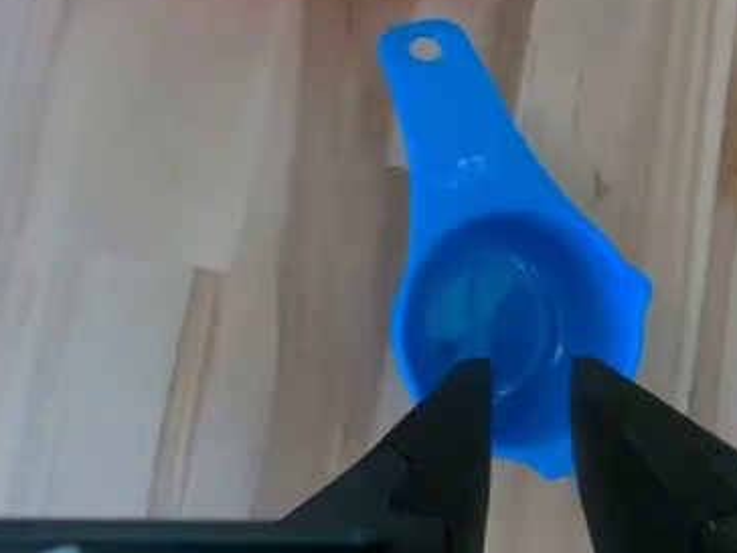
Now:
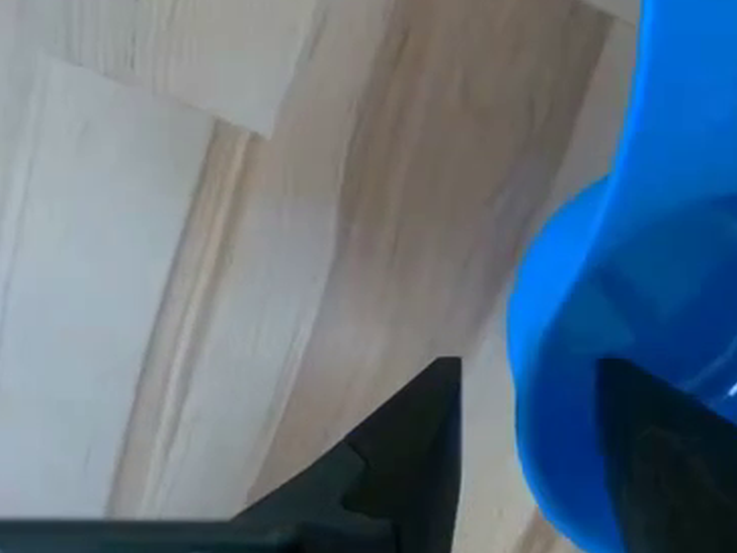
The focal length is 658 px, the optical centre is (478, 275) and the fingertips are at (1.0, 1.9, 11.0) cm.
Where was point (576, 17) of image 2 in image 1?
[391, 175]
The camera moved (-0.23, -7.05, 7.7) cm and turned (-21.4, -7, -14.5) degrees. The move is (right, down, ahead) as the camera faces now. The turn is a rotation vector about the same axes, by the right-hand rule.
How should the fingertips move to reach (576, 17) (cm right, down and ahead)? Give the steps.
Same point in image 1: (391, 175)
Lens distortion: small
With the camera's turn undone = (391, 175) rotated by (21.4, 7, 14.5) degrees = (531, -113)
Parallax in y = -113 - 17 = -130 px
Pixels from centre = -113 - 275 = -388 px
Depth = (focal length × move down - pixels from centre × move ahead) / parallax = (658 × (-7.05) - (-388) × 7.7) / (-130) = (-4638.9 - (-2987.6)) / (-130) = -1651.3 / (-130) = 12.7 cm
Right of the camera = (x - centre x) × depth / focal length = (576 - 478) × 12.7 / 658 = 1.9 cm
Down from the camera = (y - centre y) × depth / focal length = (17 - 275) × 12.7 / 658 = -5.0 cm
From the fingertips = (right, down, depth) - fingertips = (1.9, -5.0, 12.7) - (1.0, 1.9, 11.0) = (0.9, -6.9, 1.7) cm
Would closing now pinch that exact spot? no
